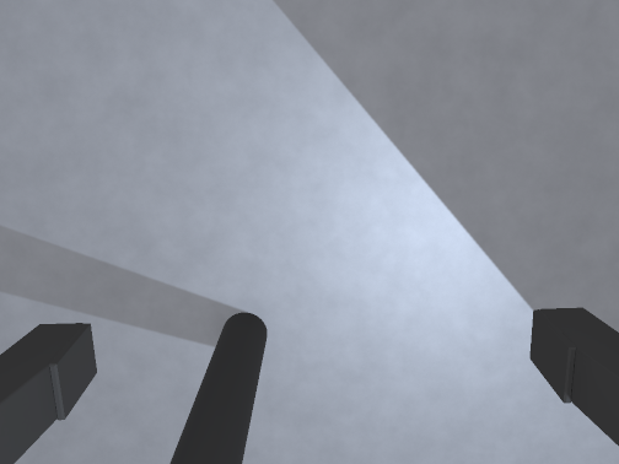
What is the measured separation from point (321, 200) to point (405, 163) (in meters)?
0.175

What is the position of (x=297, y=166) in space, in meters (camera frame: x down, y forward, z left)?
(-0.124, 1.062, 0.022)

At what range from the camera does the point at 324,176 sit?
1066 millimetres

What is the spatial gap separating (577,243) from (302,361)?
0.592 meters

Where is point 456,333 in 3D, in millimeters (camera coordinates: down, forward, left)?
(203, 1141, -296)

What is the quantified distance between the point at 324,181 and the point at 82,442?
74.8 cm

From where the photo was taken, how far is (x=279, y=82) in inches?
40.38

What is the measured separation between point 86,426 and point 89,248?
1.263ft

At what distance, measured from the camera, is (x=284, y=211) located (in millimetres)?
1084

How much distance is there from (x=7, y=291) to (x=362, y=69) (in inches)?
31.97

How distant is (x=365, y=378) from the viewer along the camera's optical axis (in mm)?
1167

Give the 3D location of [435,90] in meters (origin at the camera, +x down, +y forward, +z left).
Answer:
(-0.261, 1.026, -0.232)

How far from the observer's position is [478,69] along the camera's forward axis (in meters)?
1.016

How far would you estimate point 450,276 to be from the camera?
111.2 cm

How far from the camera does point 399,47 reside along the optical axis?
1008 mm

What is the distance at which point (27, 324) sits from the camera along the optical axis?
114.5 centimetres

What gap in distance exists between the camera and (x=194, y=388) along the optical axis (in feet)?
3.858
